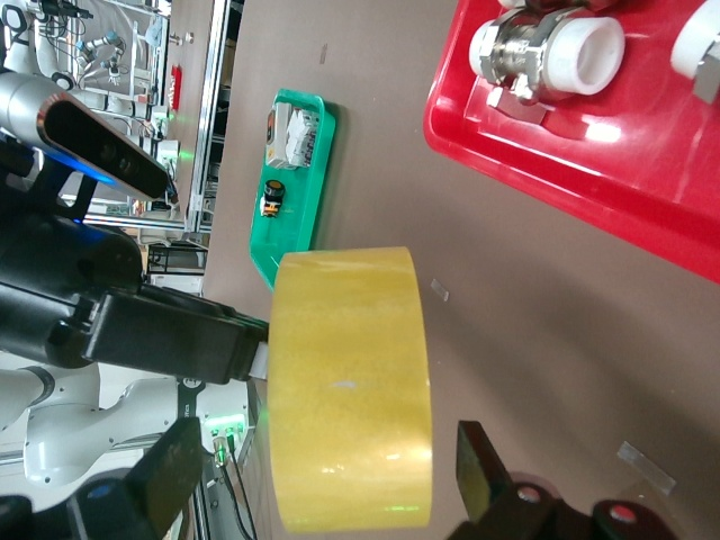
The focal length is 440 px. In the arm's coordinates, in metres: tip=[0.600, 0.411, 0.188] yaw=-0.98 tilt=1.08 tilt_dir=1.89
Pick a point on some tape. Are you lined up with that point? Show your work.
Tape: pixel (348, 381)
Where the gripper would land if it went straight down: (623, 386)
Offset right in the picture: about 0.017 m (as if seen from straight overhead; perspective puts the point's pixel left of the landing spot)
Offset up in the picture: about 0.020 m
Picture right, in the arm's axes = (cos(yaw), sin(yaw)) = (cos(-0.98), sin(-0.98)) = (0.557, -0.830)
Picture up, in the arm's axes = (-sin(yaw), cos(yaw)) = (0.830, 0.557)
Move = offset right * picture right + offset up * picture up = 0.017 * (0.557, -0.830) + 0.020 * (0.830, 0.557) = (0.026, -0.003) m
Goal = tip + move = (0.600, 0.411) + (0.026, -0.003) = (0.626, 0.408) m
Distance to move = sqrt(0.026^2 + (-0.003)^2) = 0.026 m
Lined up (within 0.02 m)? 0.026 >= 0.02, so no
